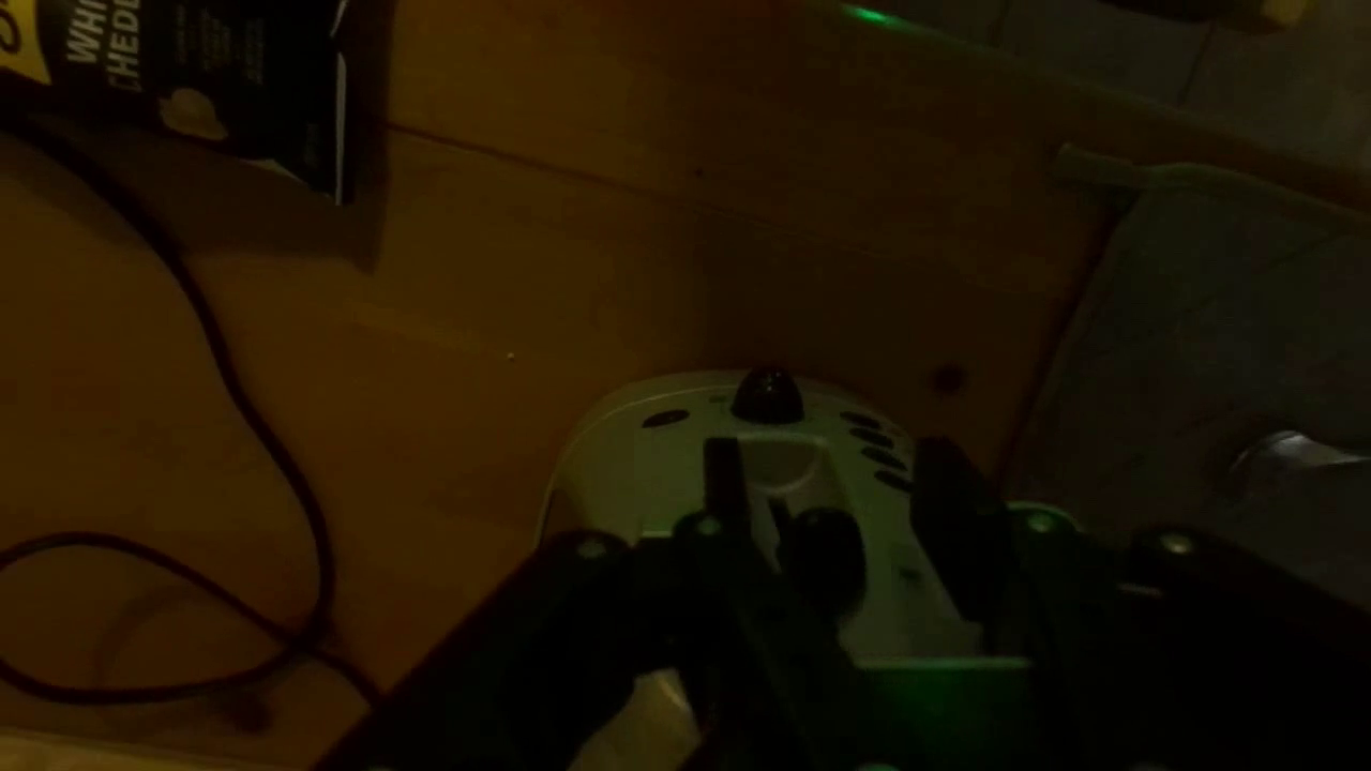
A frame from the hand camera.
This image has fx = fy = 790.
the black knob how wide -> around 24 millimeters
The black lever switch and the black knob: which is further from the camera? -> the black knob
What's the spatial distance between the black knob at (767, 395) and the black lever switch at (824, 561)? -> around 90 millimeters
